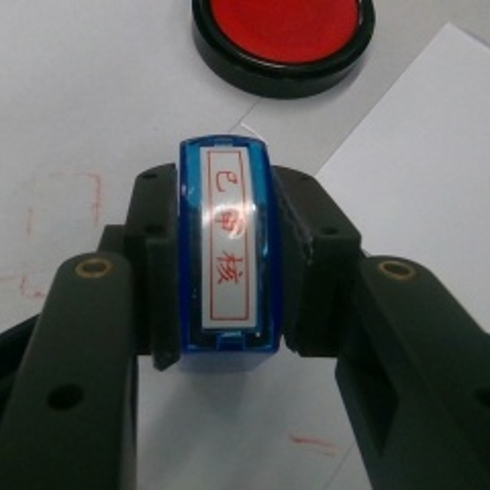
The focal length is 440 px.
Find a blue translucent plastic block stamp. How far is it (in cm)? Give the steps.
Position in the image: (229, 211)
Opposite edges: (228, 135), (231, 368)
Apparent size = √((231 - 228)² + (368 - 135)²) = 233 px
True size ≈ 5.8 cm
Depth = focal length · true size / apparent size = 440 · 5.8 / 233 = 11.0 cm
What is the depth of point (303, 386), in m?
0.133
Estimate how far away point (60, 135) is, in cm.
15.9
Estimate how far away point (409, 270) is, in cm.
8.0
